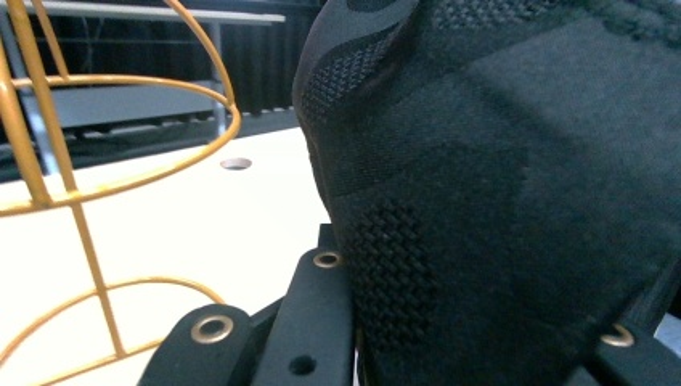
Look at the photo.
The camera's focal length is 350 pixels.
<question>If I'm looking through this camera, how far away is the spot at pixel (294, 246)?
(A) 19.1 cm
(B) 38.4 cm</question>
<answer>B</answer>
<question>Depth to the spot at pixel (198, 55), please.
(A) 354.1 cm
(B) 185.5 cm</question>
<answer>B</answer>
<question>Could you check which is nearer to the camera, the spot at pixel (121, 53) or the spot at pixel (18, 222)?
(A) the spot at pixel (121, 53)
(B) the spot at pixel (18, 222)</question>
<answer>B</answer>
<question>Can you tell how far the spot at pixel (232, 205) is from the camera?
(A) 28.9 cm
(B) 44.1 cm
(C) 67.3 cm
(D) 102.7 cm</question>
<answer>B</answer>
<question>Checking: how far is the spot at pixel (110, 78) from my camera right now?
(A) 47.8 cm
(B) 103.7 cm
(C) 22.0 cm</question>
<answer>C</answer>
